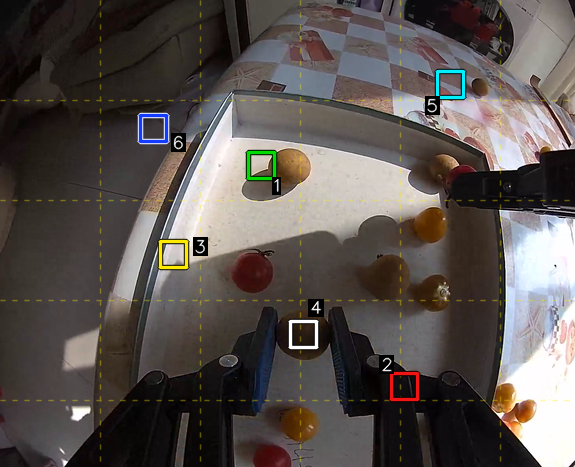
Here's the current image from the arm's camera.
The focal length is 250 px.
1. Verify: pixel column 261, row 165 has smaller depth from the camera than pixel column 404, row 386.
no
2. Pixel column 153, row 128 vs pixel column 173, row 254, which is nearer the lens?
pixel column 173, row 254
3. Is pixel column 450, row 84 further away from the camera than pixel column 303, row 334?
yes
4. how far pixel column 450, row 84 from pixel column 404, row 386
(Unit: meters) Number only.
0.360
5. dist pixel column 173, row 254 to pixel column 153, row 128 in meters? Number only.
1.122
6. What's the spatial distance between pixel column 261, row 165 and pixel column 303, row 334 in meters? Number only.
0.123
